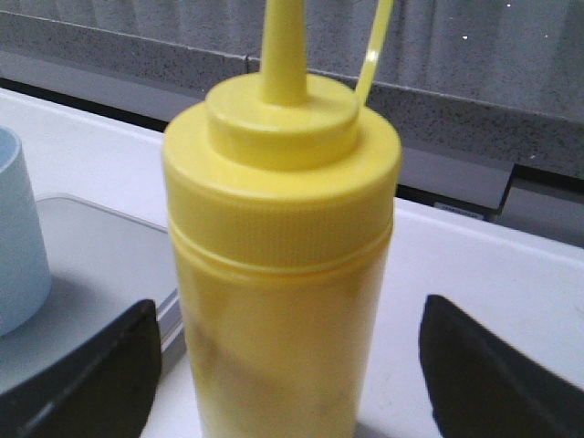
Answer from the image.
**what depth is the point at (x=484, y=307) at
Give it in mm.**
Its depth is about 287 mm.

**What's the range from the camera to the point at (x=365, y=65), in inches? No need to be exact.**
Maybe 6 in.

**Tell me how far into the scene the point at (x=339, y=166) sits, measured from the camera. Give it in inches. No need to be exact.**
Roughly 4 in.

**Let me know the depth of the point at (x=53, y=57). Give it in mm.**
497 mm, roughly.

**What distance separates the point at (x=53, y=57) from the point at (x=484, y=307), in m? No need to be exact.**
It's about 0.49 m.

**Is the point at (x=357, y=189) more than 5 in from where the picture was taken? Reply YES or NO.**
NO

